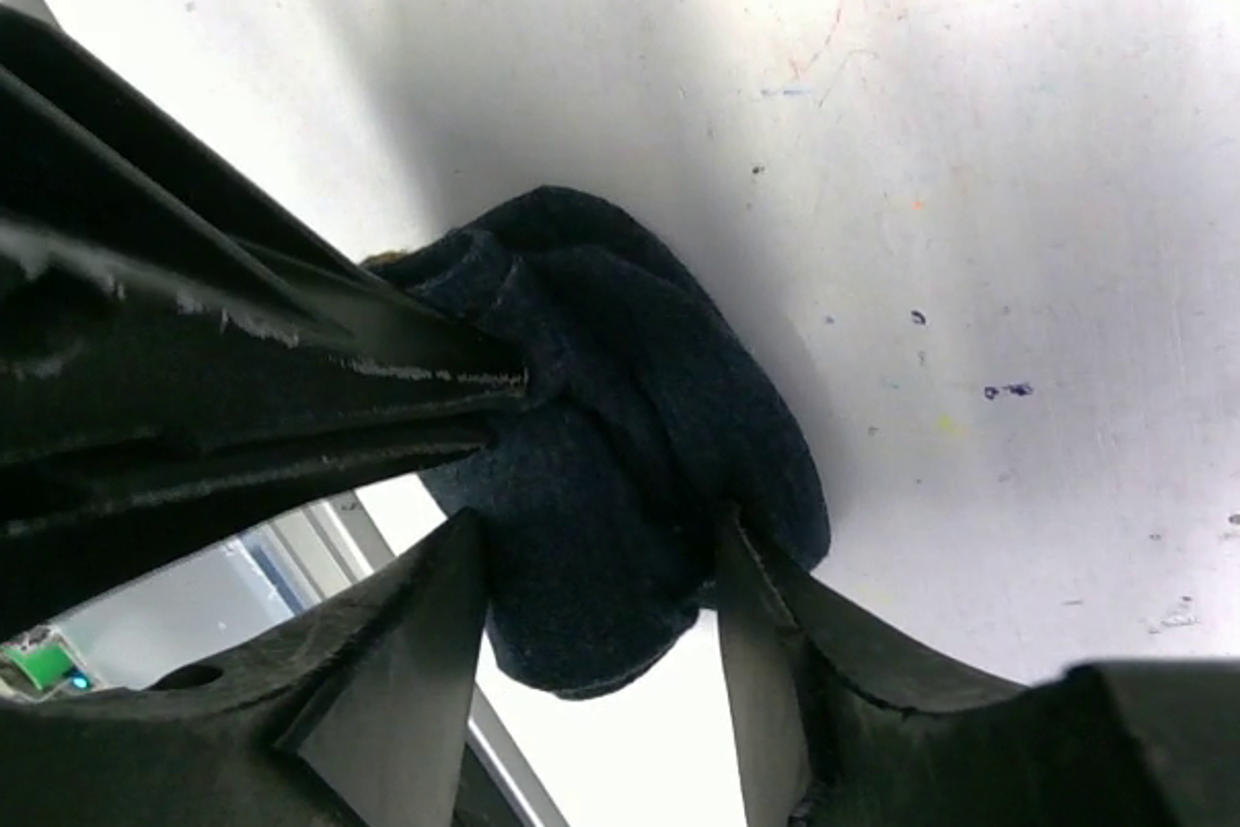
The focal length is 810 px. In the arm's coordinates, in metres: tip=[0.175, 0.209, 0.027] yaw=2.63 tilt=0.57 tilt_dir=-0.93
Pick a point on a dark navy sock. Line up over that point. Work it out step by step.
Dark navy sock: pixel (650, 426)
Spot straight below the gripper: (600, 524)
Offset right in the image: about 0.009 m
Offset up in the image: about 0.023 m
Image right, in the arm's axes = (cos(yaw), sin(yaw)) = (cos(2.63), sin(2.63)) = (-0.872, 0.490)
Image up, in the arm's axes = (-sin(yaw), cos(yaw)) = (-0.490, -0.872)
Move = offset right * image right + offset up * image up = 0.009 * (-0.872, 0.490) + 0.023 * (-0.490, -0.872) = (-0.019, -0.016) m
Goal = tip + move = (0.175, 0.209) + (-0.019, -0.016) = (0.156, 0.193) m
Distance to move = sqrt((-0.019)^2 + (-0.016)^2) = 0.025 m
Lined up to begin with (within 0.02 m)? 0.025 >= 0.02, so no
